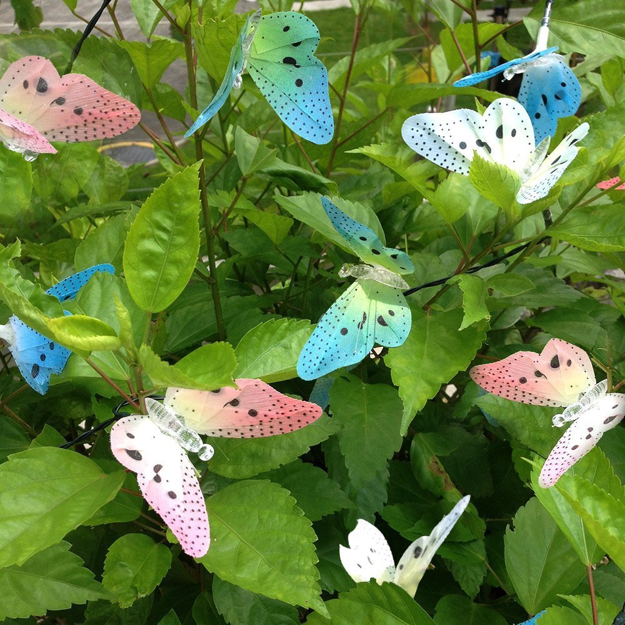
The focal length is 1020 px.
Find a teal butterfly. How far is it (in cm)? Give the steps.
Position in the image: (359, 304)
Endpoints: (339, 367), (379, 239)
Apparent size = √((379 − 339)² + (367 − 239)²) = 134 px
Physical size ≈ 6.0 cm
Distance = focal length × physical size / apparent size = 1020 × 6.0 / 134 = 45.7 cm
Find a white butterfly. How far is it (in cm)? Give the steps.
Position in the image: (493, 144)
Endpoints: (403, 125), (572, 159)
Apparent size = √((572 − 403)² + (159 − 125)²) = 172 px
Physical size ≈ 8.5 cm
Distance = focal length × physical size / apparent size = 1020 × 8.5 / 172 = 50.4 cm
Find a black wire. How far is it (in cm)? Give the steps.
Position in the image: (474, 269)
Endpoints: (404, 295), (549, 237)
Apparent size = √((549 − 404)² + (295 − 237)²) = 156 px
Physical size ≈ 8.2 cm
Distance = focal length × physical size / apparent size = 1020 × 8.2 / 156 = 53.6 cm
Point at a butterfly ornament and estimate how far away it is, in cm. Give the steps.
Position in the image: (182, 435)
Endpoints: (140, 487), (274, 390)
Apparent size = √((274 − 140)² + (487 − 390)²) = 165 px
Physical size ≈ 6.8 cm
Distance = focal length × physical size / apparent size = 1020 × 6.8 / 165 = 42.0 cm
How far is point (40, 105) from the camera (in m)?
0.49
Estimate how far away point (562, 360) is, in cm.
47.6
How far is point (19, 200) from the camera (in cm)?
55.8
